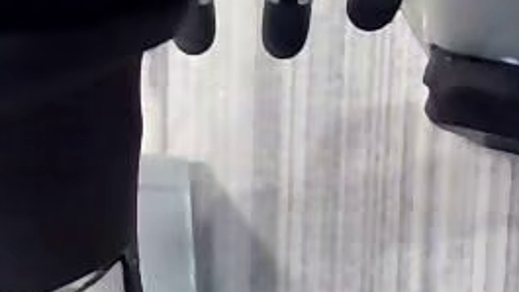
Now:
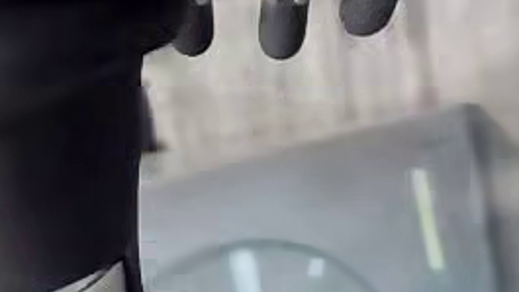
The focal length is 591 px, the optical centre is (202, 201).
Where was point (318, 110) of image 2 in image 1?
hidden
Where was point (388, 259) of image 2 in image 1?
out of view
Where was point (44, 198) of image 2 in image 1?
on the gripper
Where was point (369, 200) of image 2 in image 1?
hidden
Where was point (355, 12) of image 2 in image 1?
on the gripper
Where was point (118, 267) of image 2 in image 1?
on the gripper
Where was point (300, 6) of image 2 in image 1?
on the gripper
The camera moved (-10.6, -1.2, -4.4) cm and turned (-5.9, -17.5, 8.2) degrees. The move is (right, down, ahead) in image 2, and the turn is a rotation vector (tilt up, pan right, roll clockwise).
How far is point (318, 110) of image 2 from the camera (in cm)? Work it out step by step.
Same point in image 1: hidden, so can't triangulate
Depth ≈ 71.3 cm
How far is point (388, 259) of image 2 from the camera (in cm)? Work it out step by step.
Same point in image 1: out of view, so can't triangulate
Depth ≈ 48.5 cm
